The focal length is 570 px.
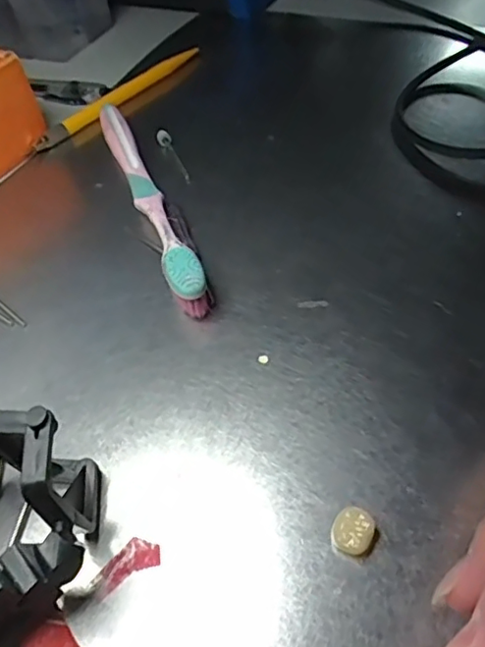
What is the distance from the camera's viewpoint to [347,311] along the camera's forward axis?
0.727 feet

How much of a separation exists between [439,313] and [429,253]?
0.03 meters

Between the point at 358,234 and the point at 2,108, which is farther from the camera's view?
the point at 2,108

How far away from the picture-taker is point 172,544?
173 millimetres

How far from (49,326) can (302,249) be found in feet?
0.37

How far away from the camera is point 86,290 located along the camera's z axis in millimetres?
251

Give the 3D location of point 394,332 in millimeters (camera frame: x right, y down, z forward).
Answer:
(57, 3, 214)

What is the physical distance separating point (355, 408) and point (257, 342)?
0.04 meters

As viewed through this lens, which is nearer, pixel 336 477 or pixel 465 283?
pixel 336 477

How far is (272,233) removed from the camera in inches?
10.15

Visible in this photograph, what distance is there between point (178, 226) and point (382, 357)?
0.366ft

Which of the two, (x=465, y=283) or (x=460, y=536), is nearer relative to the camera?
(x=460, y=536)

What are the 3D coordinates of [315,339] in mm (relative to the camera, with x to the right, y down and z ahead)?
(27, 6, 215)

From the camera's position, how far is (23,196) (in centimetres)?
31.8

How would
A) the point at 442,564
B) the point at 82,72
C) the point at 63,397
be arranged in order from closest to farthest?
the point at 442,564
the point at 63,397
the point at 82,72

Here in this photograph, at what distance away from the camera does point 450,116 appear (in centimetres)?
29.7

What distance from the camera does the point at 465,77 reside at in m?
0.32

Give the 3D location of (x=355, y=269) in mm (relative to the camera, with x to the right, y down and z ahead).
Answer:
(47, -22, 235)

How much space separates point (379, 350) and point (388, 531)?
6.6 cm

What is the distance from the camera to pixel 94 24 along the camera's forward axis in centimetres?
44.9

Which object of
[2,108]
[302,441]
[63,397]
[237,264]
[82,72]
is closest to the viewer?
[302,441]

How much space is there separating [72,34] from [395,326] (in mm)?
361

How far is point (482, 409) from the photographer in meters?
0.19
